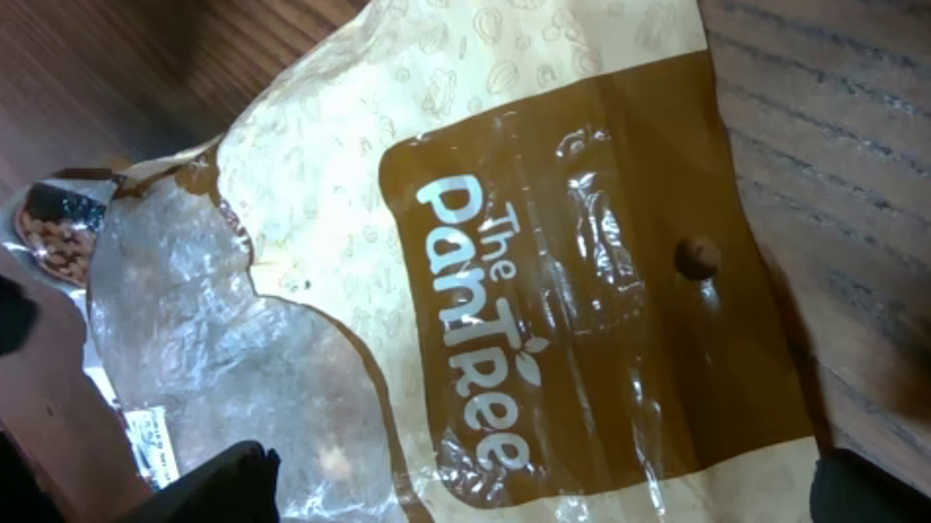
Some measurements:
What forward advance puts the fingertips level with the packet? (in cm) 3.6 centimeters
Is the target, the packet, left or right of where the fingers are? left
